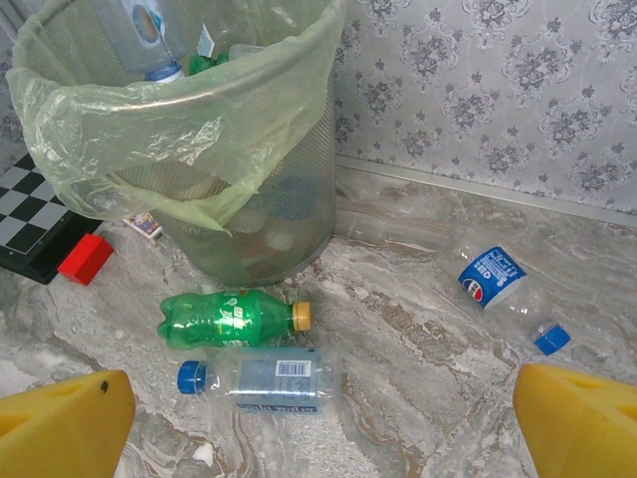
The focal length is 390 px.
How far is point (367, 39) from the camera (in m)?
0.461
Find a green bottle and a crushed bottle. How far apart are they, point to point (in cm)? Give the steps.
Green bottle: at (234, 317), depth ≈ 39.4 cm
Crushed bottle: at (503, 284), depth ≈ 39.2 cm
Offset in the image plane ≈ 27.4 cm
Depth offset = 39.4 - 39.2 = 0.2 cm
Total distance = sqrt(offset in the image plane^2 + depth offset^2) = sqrt(27.4^2 + 0.2^2) = 27.4 cm
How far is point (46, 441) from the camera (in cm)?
6.7
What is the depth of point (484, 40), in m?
0.414
